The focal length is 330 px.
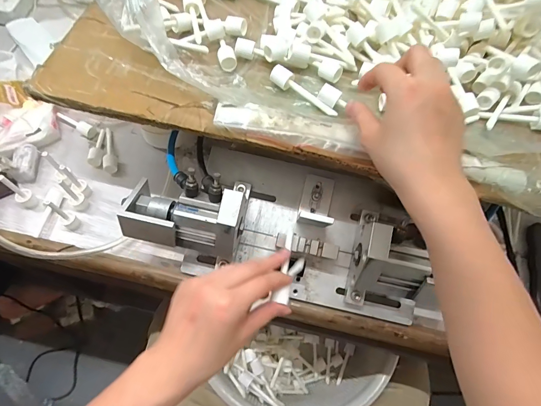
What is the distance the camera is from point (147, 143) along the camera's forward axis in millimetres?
492

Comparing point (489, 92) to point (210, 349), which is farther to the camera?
point (489, 92)

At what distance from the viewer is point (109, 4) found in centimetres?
36.4

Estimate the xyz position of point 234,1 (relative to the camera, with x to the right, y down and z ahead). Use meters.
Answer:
(-0.047, -0.264, 0.427)

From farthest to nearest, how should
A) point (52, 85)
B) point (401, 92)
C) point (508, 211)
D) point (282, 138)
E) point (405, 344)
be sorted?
point (508, 211), point (405, 344), point (52, 85), point (282, 138), point (401, 92)

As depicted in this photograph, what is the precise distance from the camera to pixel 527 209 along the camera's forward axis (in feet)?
0.991

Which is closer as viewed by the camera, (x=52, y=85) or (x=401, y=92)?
(x=401, y=92)

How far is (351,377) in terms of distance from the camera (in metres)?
0.592

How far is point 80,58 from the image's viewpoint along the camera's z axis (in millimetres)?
367

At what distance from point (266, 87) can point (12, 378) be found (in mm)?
739

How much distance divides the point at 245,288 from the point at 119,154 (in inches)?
12.75

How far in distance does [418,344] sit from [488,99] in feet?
0.938

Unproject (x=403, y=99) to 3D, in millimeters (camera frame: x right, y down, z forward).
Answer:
(96, -75, 235)

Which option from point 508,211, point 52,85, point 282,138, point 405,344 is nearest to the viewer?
point 282,138

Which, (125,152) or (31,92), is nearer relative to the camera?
(31,92)

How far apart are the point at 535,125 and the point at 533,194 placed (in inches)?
3.71

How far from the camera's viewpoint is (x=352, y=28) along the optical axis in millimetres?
366

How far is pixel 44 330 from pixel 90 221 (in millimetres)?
794

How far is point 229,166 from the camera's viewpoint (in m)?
0.411

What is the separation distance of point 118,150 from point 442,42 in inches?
17.52

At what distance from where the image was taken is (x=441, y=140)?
23.3cm

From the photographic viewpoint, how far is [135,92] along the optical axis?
1.150 feet

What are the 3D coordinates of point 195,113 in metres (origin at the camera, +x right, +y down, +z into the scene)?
(-0.078, -0.092, 0.338)
